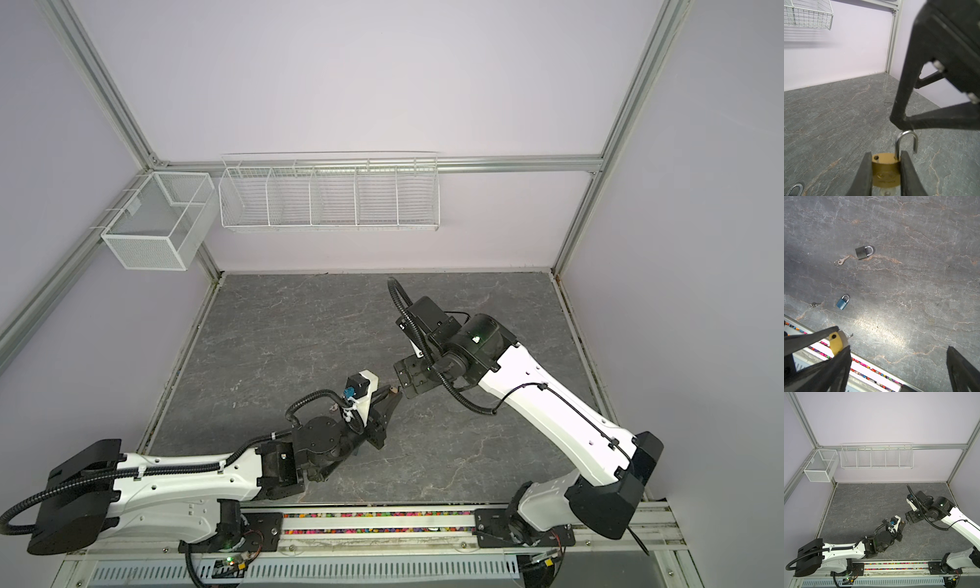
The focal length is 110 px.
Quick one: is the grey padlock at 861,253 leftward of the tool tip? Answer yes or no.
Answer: Yes
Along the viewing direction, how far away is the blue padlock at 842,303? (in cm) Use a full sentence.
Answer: The blue padlock at 842,303 sits 32.9 centimetres from the camera.
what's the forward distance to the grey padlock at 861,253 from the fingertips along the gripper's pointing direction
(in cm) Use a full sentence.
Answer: The grey padlock at 861,253 lies ahead of the gripper tips, along the gripper axis, by 27.6 centimetres.
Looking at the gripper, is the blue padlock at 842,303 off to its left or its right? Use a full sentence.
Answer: For alignment with the blue padlock at 842,303, the direction of travel is left.
